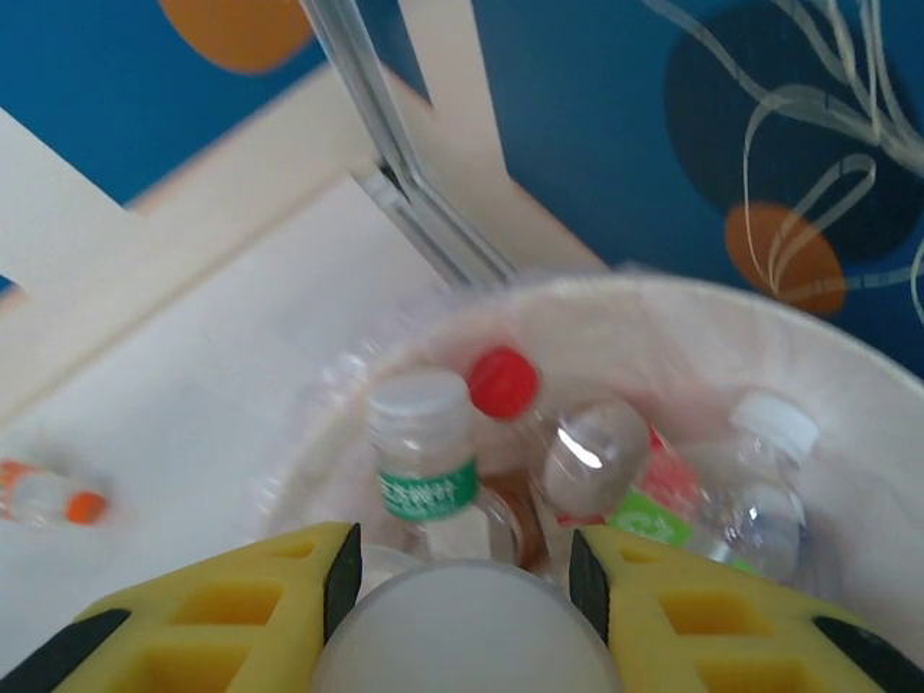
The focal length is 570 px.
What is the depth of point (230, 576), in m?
0.071
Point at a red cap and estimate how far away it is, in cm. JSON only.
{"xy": [501, 378], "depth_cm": 23.9}
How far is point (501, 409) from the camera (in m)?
0.242
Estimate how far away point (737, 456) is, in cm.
23.4
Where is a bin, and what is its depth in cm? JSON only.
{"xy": [679, 345], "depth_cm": 23.6}
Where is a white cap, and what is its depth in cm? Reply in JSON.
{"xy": [765, 415], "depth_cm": 23.8}
